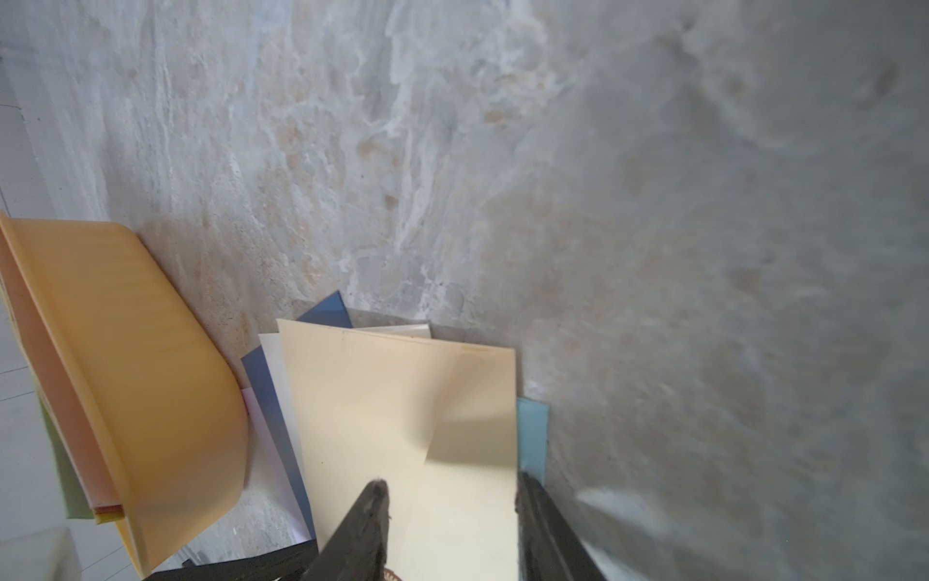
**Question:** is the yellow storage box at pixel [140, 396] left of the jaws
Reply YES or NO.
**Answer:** YES

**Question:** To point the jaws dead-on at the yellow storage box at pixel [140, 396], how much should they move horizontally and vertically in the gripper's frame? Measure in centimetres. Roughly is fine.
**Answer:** 17cm to the left, then 3cm down.

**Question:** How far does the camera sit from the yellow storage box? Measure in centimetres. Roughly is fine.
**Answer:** Approximately 18cm.

